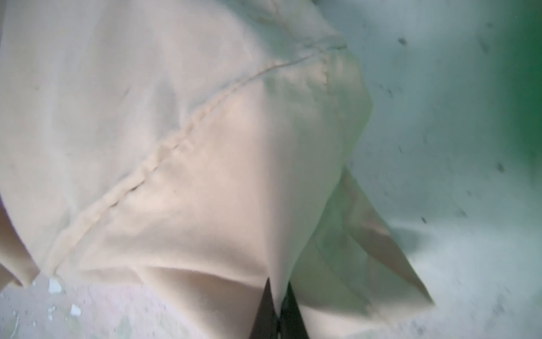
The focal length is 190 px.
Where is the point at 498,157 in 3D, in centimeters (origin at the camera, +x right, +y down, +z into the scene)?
(13.2, -1.1, 11.3)

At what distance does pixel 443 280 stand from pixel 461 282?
0.40 inches

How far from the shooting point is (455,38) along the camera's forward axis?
0.11 metres

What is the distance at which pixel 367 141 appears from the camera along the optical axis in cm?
12.7

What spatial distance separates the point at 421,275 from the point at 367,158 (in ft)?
0.26

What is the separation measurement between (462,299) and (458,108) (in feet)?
0.37

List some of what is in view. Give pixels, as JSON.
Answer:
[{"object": "beige shorts", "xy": [176, 147]}]

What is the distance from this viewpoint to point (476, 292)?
12.0 cm

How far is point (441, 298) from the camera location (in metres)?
0.12

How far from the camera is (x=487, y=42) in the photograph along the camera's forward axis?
0.361 feet

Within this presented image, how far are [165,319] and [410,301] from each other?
20.2 cm

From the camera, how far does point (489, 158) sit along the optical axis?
0.11 metres

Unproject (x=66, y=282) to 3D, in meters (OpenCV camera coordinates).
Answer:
(-0.220, 0.104, 0.199)

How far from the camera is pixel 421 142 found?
121 millimetres

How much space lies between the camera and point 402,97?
0.12m
